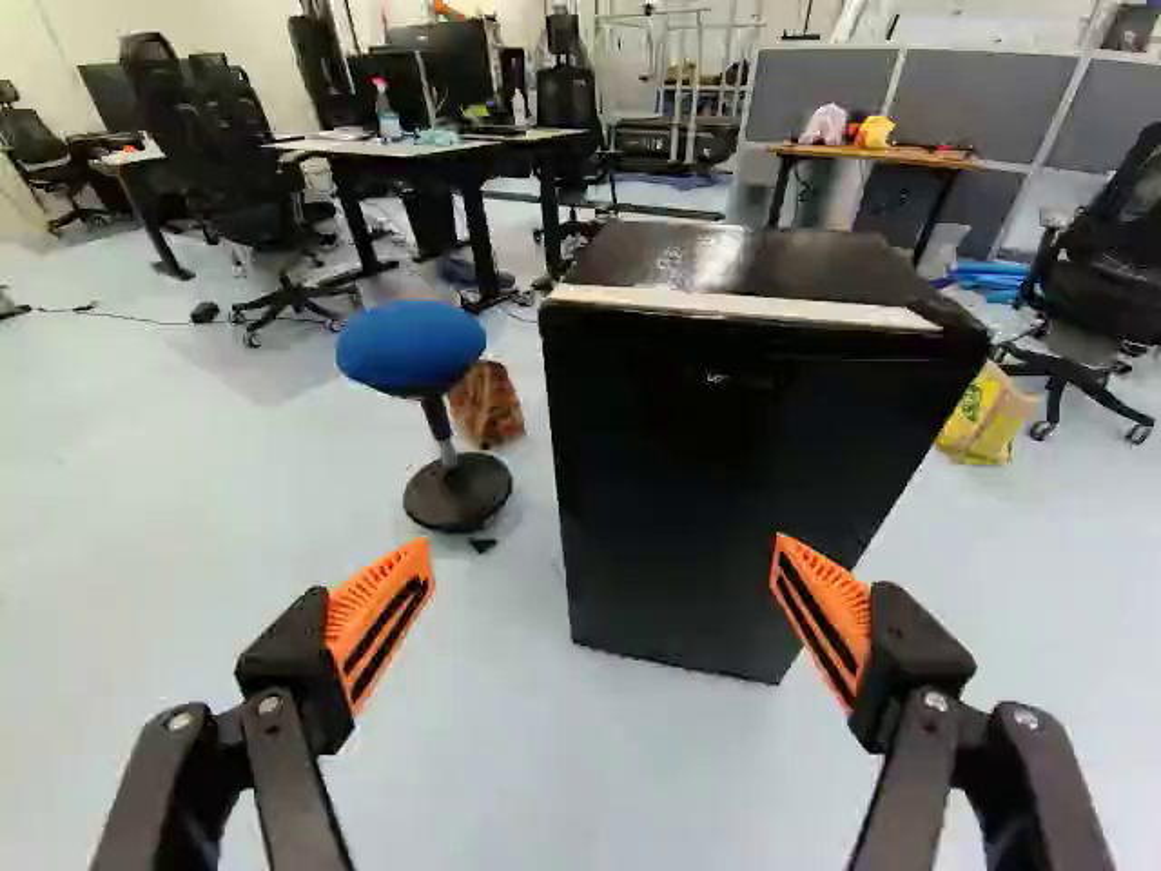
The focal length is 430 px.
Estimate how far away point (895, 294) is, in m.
0.511
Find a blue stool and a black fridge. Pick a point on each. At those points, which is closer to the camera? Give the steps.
Blue stool: at (409, 349), depth ≈ 86.0 cm
Black fridge: at (755, 385), depth ≈ 48.1 cm
Depths: 48.1 < 86.0
Answer: black fridge
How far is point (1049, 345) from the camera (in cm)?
172.2
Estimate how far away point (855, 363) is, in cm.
44.4
